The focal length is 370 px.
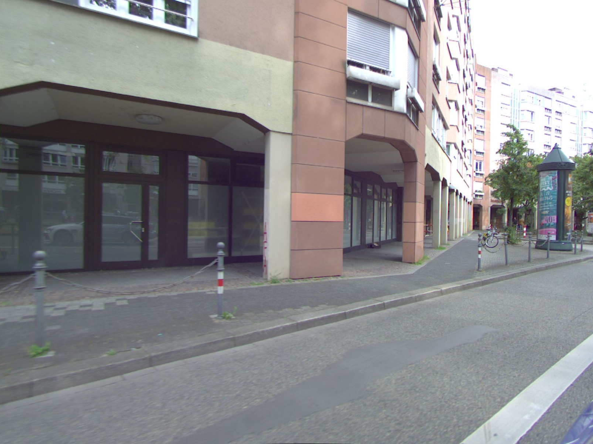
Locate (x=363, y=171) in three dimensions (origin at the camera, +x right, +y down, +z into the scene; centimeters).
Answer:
(282, -206, 1531)

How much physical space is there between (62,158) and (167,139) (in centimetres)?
456

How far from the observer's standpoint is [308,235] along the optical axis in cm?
823

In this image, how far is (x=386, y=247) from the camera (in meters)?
15.7

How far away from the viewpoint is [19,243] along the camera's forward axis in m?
8.19

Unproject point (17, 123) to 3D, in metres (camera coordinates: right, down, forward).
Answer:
(-5.90, -2.01, 7.98)

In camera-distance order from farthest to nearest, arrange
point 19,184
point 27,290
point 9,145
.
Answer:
point 9,145 → point 19,184 → point 27,290

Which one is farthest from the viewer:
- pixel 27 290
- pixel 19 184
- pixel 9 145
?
pixel 9 145

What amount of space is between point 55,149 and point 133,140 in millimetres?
2561

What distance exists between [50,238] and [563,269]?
14.4 meters

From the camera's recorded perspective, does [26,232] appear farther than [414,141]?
No

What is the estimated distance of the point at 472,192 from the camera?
1501 inches

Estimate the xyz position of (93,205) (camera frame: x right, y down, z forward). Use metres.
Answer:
(-4.74, -0.37, 8.76)

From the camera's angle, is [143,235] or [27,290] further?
[143,235]

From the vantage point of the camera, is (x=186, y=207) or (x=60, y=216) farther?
(x=186, y=207)

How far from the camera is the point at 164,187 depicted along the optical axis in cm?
949

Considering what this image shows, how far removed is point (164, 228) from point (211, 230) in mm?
1230

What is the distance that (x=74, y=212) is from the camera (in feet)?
28.4

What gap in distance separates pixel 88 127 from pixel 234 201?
3.85 meters

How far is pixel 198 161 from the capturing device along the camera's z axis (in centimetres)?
1181

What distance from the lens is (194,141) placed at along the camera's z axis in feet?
32.1

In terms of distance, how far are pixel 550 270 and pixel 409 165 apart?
554 centimetres

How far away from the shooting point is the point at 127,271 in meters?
8.64
